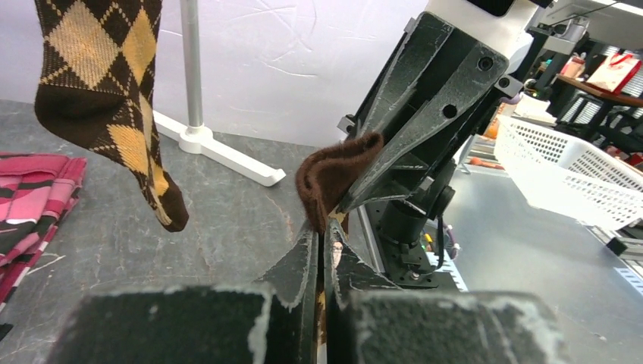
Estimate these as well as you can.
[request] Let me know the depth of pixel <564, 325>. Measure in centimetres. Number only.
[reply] 44.4
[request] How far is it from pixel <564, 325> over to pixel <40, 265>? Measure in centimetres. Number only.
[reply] 64.5
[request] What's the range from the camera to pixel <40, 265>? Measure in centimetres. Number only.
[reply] 34.3
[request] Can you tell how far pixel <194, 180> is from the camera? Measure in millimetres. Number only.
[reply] 518
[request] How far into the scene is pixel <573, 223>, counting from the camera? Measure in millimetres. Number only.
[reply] 691
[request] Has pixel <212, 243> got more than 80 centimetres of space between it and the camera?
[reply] No.
